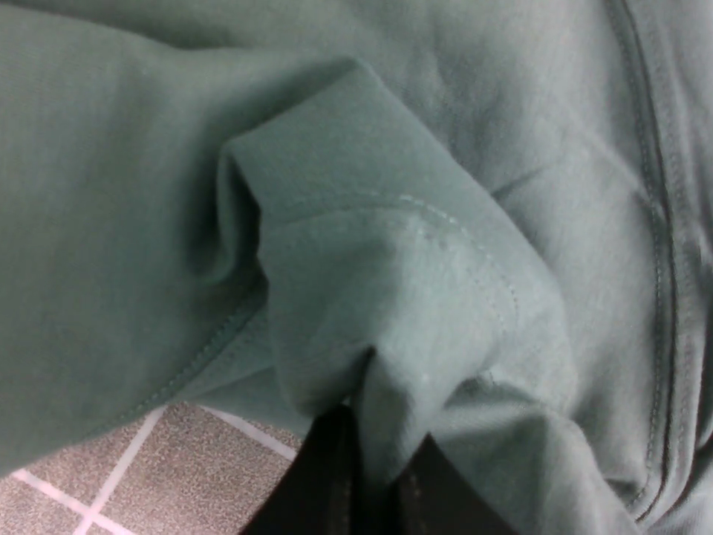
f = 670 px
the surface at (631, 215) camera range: 181mm
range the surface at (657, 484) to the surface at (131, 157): 163mm
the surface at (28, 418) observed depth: 168mm
